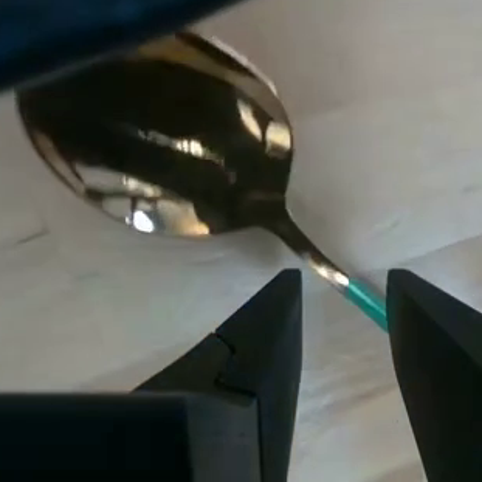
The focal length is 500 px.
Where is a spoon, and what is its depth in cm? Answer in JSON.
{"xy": [160, 130], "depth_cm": 9.1}
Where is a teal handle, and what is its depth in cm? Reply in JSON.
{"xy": [358, 295], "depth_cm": 13.0}
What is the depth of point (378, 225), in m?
0.123
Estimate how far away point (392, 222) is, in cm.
12.4
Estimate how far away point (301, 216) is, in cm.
11.3
